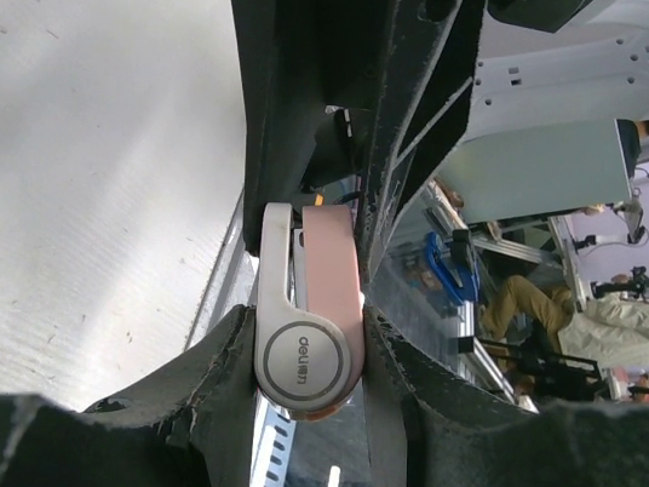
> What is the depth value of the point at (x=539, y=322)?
2810mm, roughly.
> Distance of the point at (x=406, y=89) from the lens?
About 129mm from the camera.
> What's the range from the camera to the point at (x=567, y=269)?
It's 2874mm away.
